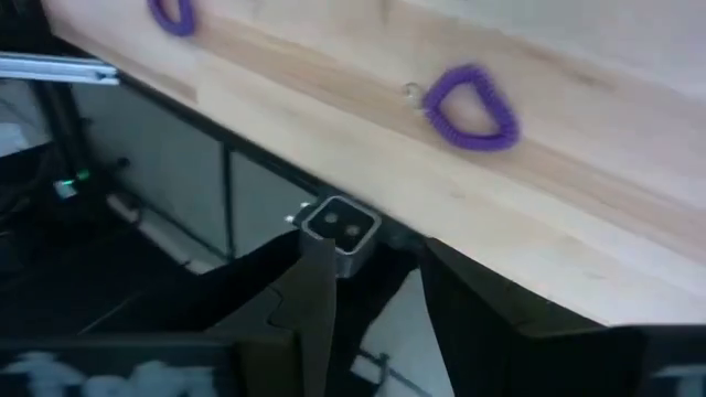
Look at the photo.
The camera sees the purple keychain at (472, 107) at a depth of 20 cm.
Relative to where the jaws point in the wrist view, the purple keychain at (472, 107) is 3 cm up.
The side offset from the fingertips to the purple keychain at (472, 107) works out to 6 cm right.
